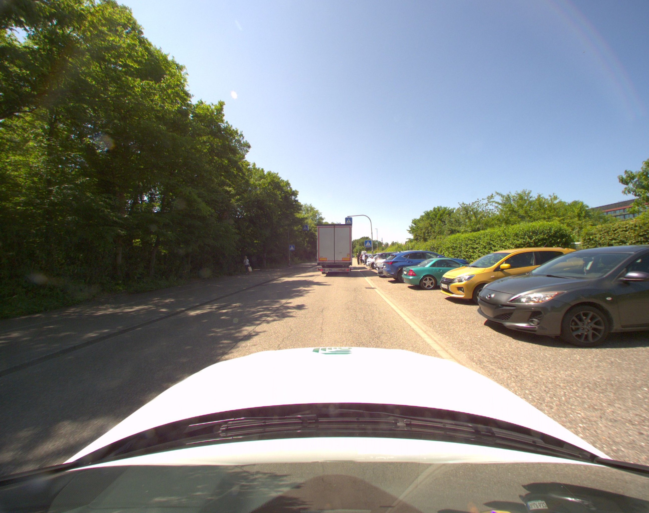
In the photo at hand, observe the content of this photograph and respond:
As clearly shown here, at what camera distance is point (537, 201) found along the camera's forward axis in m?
15.5

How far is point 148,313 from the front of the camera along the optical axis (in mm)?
7098

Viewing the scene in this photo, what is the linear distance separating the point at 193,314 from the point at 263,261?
28204 millimetres

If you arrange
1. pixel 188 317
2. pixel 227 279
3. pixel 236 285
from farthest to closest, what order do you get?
pixel 227 279, pixel 236 285, pixel 188 317

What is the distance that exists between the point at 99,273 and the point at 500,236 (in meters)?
18.9

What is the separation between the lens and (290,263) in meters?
39.2

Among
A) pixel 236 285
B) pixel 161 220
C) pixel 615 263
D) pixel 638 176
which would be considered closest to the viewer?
pixel 615 263

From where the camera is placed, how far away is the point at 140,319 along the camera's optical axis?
626 cm

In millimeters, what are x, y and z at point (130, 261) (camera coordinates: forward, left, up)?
(12201, 9986, -322)

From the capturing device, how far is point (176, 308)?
7.66m

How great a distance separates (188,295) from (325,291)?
570 centimetres

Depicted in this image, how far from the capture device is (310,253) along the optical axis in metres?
67.7

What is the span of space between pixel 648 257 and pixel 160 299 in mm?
12979

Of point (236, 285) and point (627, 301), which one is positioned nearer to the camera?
point (627, 301)

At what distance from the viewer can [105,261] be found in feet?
34.7

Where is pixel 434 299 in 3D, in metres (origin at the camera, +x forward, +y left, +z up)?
(7.80, -3.40, -1.42)

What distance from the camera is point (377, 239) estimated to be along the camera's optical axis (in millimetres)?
66462

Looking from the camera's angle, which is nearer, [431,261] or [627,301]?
[627,301]

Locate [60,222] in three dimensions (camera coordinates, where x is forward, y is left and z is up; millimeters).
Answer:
(10485, 11601, 1390)

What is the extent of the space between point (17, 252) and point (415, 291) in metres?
14.0

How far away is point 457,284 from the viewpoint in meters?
6.98

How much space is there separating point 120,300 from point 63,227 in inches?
133
